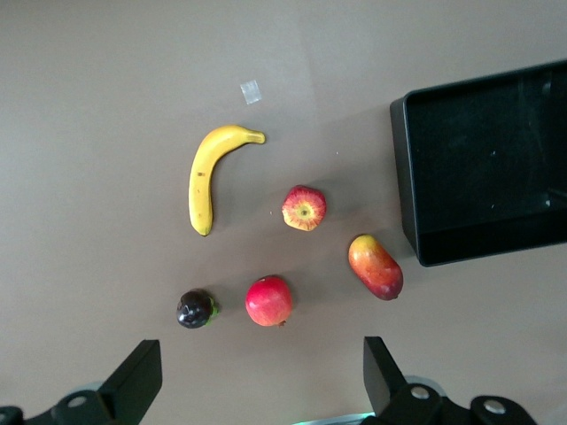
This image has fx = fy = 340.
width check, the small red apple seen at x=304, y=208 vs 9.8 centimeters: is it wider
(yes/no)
No.

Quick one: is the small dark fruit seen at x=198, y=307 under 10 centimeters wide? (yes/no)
Yes.

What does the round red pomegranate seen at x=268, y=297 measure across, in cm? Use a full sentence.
The physical width of the round red pomegranate seen at x=268, y=297 comes out to 7.6 centimeters.

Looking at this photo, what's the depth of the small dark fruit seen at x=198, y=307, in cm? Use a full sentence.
In camera coordinates, the small dark fruit seen at x=198, y=307 has a depth of 57.1 centimeters.

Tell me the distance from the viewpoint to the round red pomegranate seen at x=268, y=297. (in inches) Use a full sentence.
Measured from the camera, the round red pomegranate seen at x=268, y=297 is 21.6 inches away.

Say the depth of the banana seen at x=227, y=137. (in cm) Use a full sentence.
From the lens, the banana seen at x=227, y=137 is about 50.4 centimeters away.

